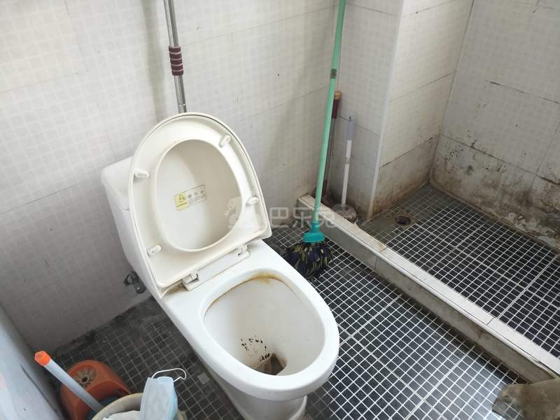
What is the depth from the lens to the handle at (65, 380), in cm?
104.8
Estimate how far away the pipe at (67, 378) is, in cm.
104.8
